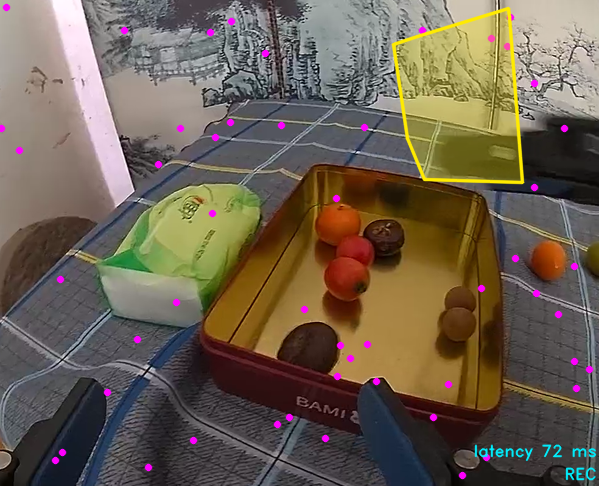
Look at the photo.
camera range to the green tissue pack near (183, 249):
250 millimetres
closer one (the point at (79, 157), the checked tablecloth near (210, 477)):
the checked tablecloth near (210, 477)
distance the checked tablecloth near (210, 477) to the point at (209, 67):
863 millimetres
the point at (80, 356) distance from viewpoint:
240 millimetres
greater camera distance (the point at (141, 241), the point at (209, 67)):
the point at (209, 67)
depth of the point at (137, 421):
169 millimetres
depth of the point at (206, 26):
748 millimetres
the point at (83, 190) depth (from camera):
957 millimetres
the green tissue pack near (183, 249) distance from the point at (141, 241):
34 millimetres
